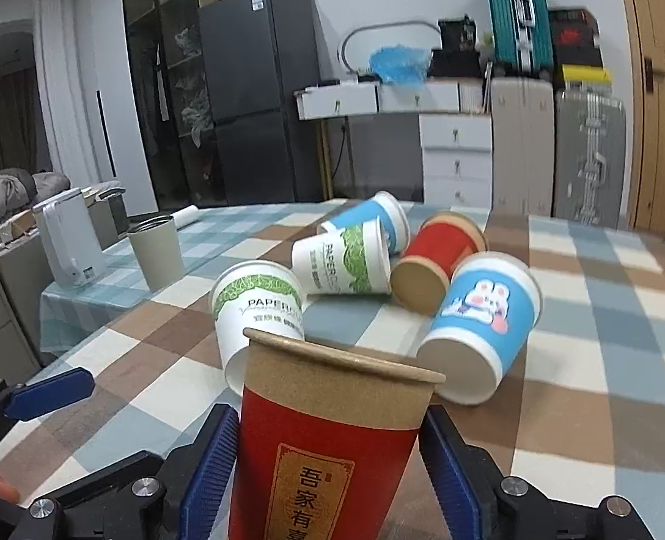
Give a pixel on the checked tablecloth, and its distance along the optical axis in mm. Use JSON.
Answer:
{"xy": [617, 376], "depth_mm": 216}

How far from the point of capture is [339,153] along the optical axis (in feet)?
7.70

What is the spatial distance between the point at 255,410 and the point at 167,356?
0.25 metres

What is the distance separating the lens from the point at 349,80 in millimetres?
2091

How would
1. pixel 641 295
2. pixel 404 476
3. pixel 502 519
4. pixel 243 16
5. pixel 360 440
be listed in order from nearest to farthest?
1. pixel 502 519
2. pixel 360 440
3. pixel 404 476
4. pixel 641 295
5. pixel 243 16

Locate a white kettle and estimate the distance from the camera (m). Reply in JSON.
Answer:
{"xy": [70, 245], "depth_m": 0.724}

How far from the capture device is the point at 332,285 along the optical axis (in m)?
0.36

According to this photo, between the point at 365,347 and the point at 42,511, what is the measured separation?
256 mm

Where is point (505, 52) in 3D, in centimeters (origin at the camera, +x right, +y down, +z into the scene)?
(80.1, -105.6, 141.9)

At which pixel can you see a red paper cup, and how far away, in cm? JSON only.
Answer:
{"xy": [321, 471], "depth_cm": 8.7}

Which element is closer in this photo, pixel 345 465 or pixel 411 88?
pixel 345 465

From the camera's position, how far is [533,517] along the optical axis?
0.06m

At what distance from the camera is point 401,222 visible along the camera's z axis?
0.41m

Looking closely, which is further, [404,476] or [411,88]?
[411,88]

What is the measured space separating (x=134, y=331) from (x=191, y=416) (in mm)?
171

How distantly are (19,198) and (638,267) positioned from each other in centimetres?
214.7

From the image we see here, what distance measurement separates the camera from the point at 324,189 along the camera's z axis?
7.842ft

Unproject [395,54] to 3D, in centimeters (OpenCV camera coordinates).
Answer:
(33.2, -115.5, 173.9)

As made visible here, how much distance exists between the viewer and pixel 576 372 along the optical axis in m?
0.23

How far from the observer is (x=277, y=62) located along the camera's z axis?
183.6 cm
